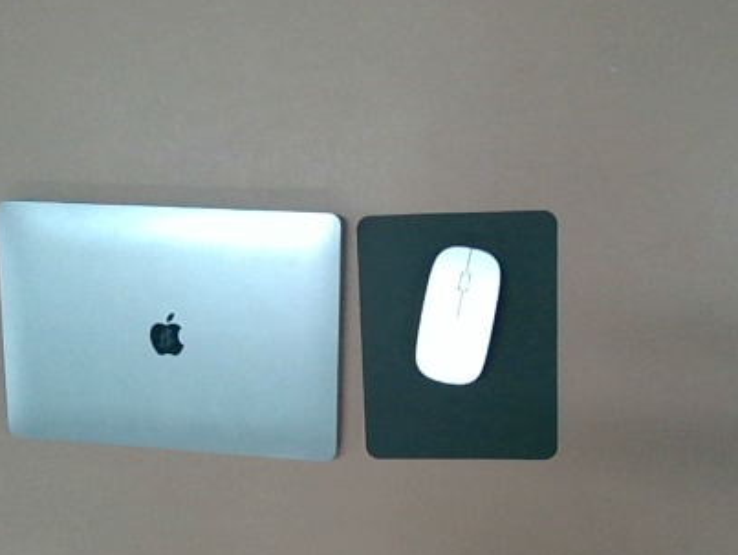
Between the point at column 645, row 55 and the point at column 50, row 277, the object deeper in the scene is the point at column 50, row 277.
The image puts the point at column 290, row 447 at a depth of 61.4 centimeters.
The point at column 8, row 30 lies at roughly 63.9 centimeters from the camera.
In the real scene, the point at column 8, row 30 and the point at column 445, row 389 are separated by 47.7 centimeters, point to point.
